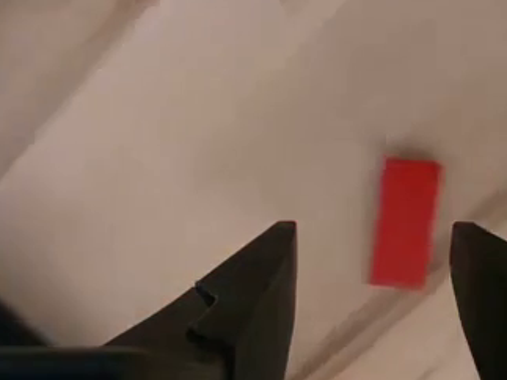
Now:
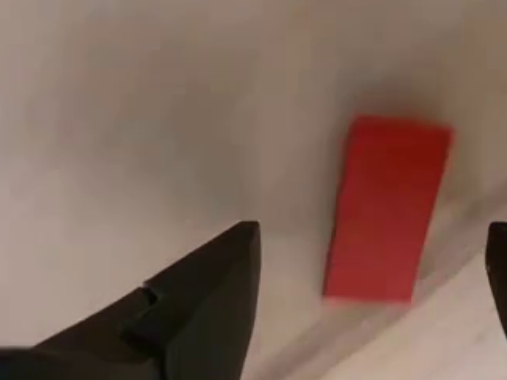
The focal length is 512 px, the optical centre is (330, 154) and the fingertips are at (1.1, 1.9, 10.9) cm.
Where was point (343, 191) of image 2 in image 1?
[378, 207]
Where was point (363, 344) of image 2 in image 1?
[396, 322]
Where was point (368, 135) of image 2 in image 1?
[392, 170]
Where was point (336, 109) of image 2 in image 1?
[373, 154]
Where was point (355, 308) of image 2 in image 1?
[391, 292]
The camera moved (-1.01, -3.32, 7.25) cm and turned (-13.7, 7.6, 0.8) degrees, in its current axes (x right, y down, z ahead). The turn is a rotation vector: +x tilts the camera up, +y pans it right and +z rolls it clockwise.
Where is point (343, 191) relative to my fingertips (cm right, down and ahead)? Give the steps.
Same point in image 1: (378, 207)
Lens distortion: small
Without the rotation = (378, 207) rotated by (13.7, -7.6, -0.8) degrees = (310, 84)
Shift in y = 84 - 191 = -107 px
Pixels from centre = 84 - 154 = -70 px
Depth = (focal length * move down - pixels from centre * move ahead) / shift = (512 * (-3.32) - (-70) * 7.25) / (-107) = (-1699.84 - (-507.5)) / (-107) = -1192.34 / (-107) = 11.1 cm
Right of the camera = (x - centre x) * depth / focal length = (343 - 330) * 11.1 / 512 = 0.3 cm
Down from the camera = (y - centre y) * depth / focal length = (191 - 154) * 11.1 / 512 = 0.8 cm
Offset = (right, down, depth) - fingertips = (0.3, 0.8, 11.1) - (1.1, 1.9, 10.9) = (-0.8, -1.1, 0.2) cm
If I closed now, would that point be between the fingertips? maybe
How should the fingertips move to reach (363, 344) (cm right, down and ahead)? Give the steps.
Same point in image 1: (396, 322)
Lens distortion: small
Without the rotation = (396, 322) rotated by (13.7, -7.6, -0.8) degrees = (327, 193)
Shift in y = 193 - 344 = -151 px
Pixels from centre = 193 - 154 = 39 px
Depth = (focal length * move down - pixels from centre * move ahead) / shift = (512 * (-3.32) - 39 * 7.25) / (-151) = (-1699.84 - 282.75) / (-151) = -1982.59 / (-151) = 13.1 cm
Right of the camera = (x - centre x) * depth / focal length = (363 - 330) * 13.1 / 512 = 0.8 cm
Down from the camera = (y - centre y) * depth / focal length = (344 - 154) * 13.1 / 512 = 4.9 cm
Offset = (right, down, depth) - fingertips = (0.8, 4.9, 13.1) - (1.1, 1.9, 10.9) = (-0.3, 3.0, 2.2) cm
If I closed now, would that point be between the fingertips? no
